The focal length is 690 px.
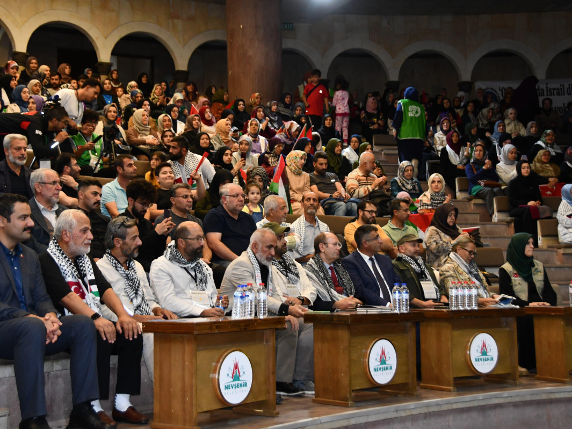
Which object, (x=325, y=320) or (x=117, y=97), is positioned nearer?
(x=325, y=320)

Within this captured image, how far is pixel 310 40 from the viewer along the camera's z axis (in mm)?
14660

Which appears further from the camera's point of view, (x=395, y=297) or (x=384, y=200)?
(x=384, y=200)

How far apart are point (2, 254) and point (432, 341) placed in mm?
2602

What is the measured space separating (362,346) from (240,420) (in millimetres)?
839

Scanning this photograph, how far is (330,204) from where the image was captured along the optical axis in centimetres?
727

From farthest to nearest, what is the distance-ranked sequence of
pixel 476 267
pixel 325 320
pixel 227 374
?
pixel 476 267 → pixel 325 320 → pixel 227 374

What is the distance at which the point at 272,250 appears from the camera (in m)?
4.24

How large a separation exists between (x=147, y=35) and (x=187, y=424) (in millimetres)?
12675

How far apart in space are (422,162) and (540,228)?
2.15 metres

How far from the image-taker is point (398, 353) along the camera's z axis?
3.98m

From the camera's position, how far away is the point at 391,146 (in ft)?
38.2

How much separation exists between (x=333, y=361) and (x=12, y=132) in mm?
3098

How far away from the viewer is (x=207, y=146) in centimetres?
745

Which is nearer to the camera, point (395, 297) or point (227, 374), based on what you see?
point (227, 374)

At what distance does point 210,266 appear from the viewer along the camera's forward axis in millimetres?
4964

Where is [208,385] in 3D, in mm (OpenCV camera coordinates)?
(-355, 787, 3143)

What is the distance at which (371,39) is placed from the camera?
582 inches

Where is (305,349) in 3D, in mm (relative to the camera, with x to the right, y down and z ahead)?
(122, 849, 4319)

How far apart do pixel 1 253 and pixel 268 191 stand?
12.2 ft

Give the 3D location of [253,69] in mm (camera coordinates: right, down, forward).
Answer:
(-547, -2460, 11625)

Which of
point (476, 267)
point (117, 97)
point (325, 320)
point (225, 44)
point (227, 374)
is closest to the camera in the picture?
point (227, 374)

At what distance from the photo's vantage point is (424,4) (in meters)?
14.1
